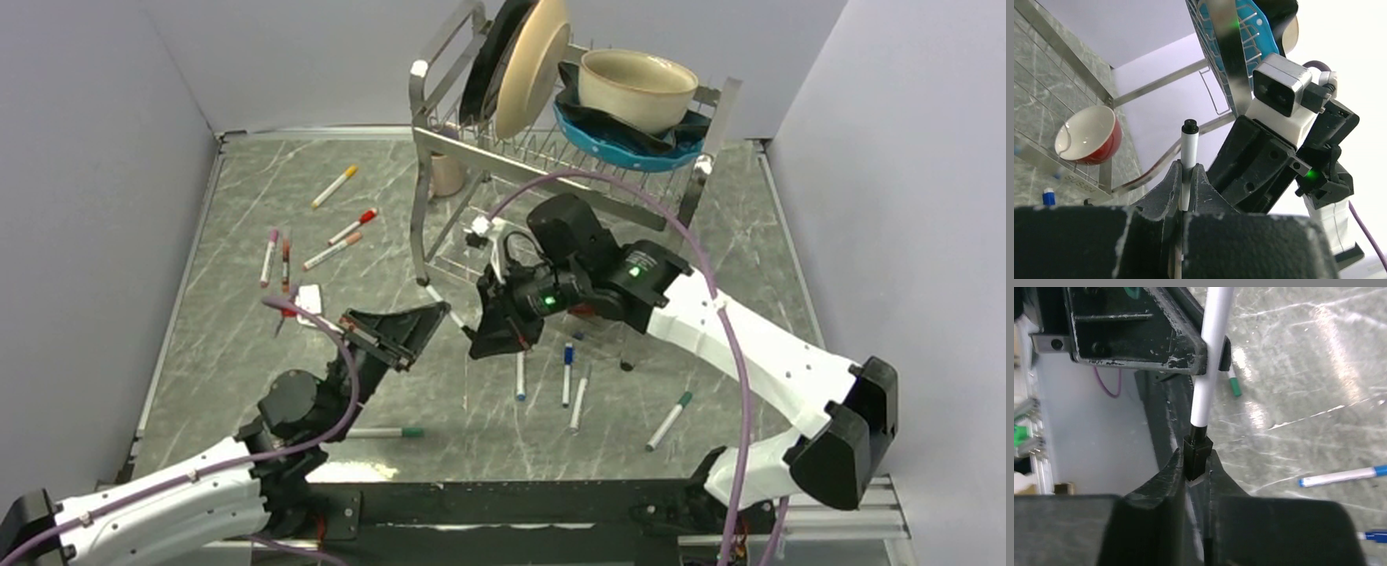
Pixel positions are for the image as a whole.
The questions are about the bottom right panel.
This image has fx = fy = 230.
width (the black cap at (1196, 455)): 1.5 cm
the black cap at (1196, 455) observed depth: 12.1 cm
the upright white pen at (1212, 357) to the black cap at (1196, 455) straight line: 5.3 cm
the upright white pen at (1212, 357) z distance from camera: 9.3 cm
